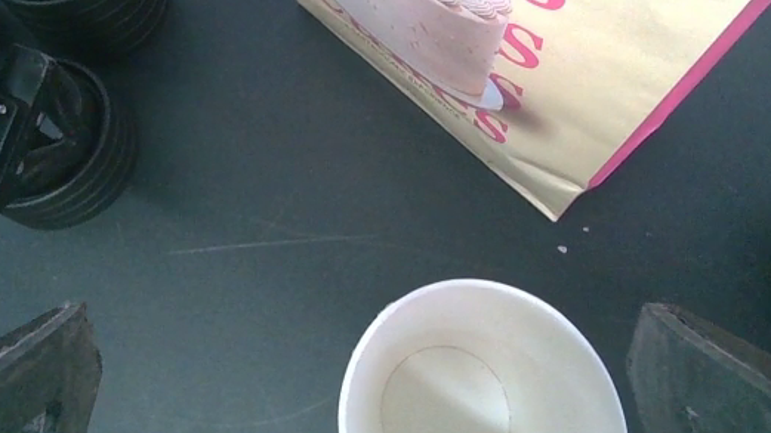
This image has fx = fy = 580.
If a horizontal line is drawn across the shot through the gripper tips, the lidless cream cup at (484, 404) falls below it.
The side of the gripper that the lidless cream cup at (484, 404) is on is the right.
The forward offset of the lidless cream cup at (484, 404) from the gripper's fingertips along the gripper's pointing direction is 12.1 cm.
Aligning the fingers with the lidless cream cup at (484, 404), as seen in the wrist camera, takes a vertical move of 16.2 cm down.
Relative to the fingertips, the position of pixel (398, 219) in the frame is higher.
